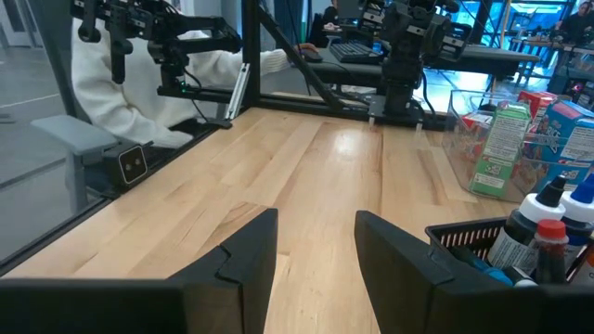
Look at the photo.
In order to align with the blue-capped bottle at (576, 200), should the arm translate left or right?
To line up with the blue-capped bottle at (576, 200), the gripper must shift right.

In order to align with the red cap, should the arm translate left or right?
To line up with the red cap, the gripper must shift right.

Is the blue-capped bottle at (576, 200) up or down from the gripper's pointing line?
In the gripper's own frame, the vertical direction toward the blue-capped bottle at (576, 200) is down.

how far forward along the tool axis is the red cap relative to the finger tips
The remaining forward travel before the fingers are even with the red cap is 10.0 cm.

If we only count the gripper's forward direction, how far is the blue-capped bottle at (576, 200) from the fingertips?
Moving straight along its axis, the tool tip reaches the level of the blue-capped bottle at (576, 200) after 13.0 cm.

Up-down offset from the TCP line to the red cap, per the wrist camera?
The gripper's vertical error to the red cap, expressed in its own frame, is 6.5 cm down.

